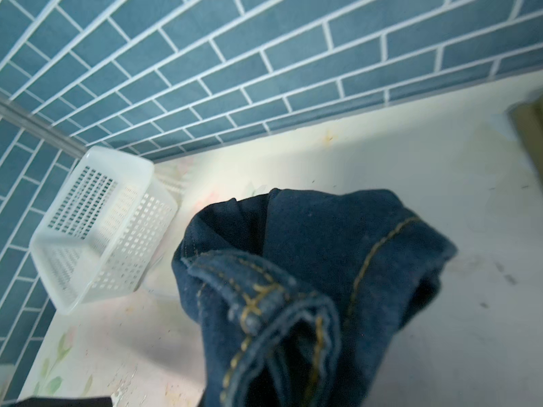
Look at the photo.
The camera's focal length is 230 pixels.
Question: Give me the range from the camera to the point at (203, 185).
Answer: It's about 48.0 centimetres away.

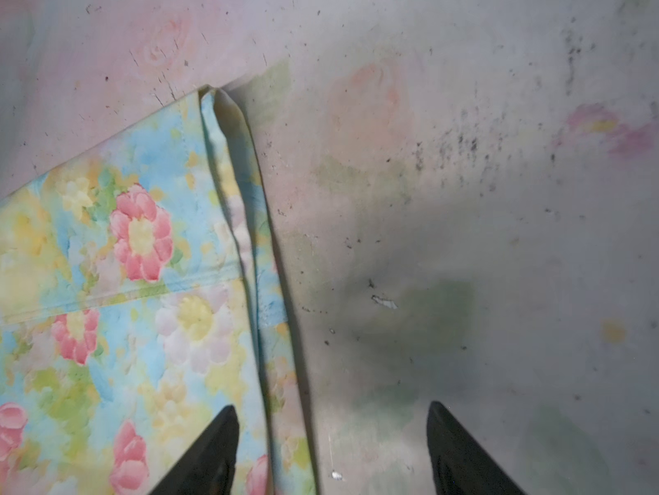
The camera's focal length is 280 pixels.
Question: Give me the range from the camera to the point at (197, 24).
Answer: It's about 18.1 centimetres away.

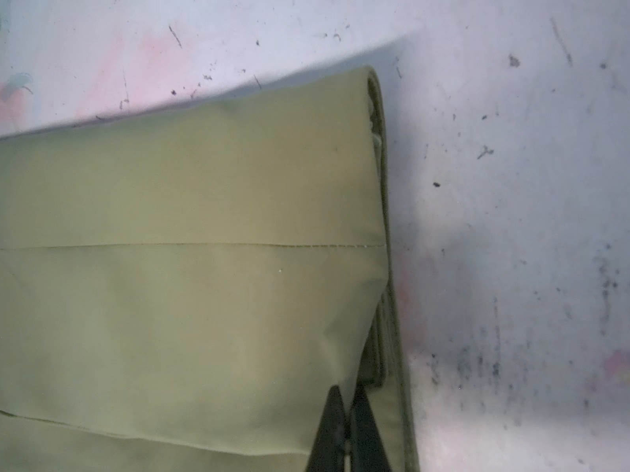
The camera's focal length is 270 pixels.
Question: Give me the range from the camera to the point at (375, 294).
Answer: It's about 10.6 centimetres away.

